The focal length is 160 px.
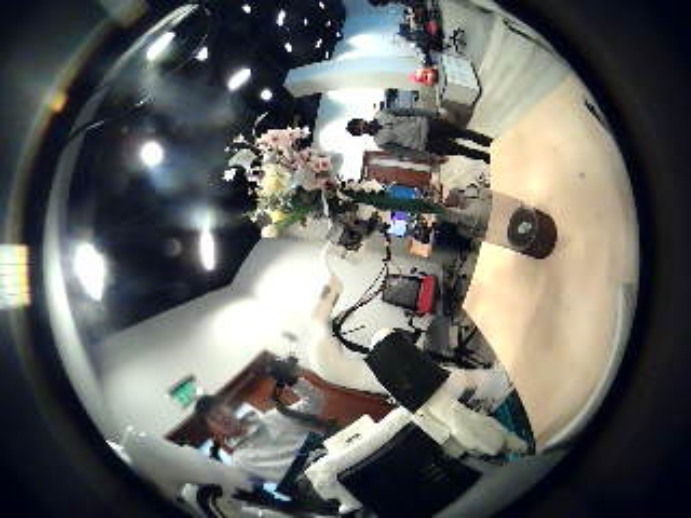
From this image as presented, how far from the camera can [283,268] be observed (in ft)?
8.054

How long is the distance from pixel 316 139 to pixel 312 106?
3.770ft

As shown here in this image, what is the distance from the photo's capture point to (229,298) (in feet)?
6.562

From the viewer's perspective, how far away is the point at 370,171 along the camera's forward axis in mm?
3811

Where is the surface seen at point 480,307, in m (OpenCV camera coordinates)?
(0.533, 0.201, 0.485)

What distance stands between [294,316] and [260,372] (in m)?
0.795

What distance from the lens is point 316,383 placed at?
1258 millimetres

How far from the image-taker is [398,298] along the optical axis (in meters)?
2.138

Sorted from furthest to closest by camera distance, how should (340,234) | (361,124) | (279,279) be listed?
(279,279) → (361,124) → (340,234)

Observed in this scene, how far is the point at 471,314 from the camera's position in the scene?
0.532m

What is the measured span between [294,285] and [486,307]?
2.157 metres

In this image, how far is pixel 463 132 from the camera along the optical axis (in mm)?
1019

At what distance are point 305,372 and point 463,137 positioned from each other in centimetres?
267.2

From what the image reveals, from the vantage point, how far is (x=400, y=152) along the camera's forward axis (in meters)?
1.375

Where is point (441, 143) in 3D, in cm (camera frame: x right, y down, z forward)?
(97.7, -108.8, 122.3)

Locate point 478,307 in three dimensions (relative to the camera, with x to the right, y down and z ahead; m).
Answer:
(0.536, 0.205, 0.499)

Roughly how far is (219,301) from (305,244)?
1.632 metres

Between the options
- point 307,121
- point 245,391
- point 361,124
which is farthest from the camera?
point 307,121

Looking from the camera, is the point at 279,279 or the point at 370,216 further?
the point at 279,279

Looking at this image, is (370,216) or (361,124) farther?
(361,124)

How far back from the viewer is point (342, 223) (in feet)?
1.084

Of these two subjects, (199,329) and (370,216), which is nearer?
(370,216)

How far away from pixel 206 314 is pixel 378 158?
15.186 feet
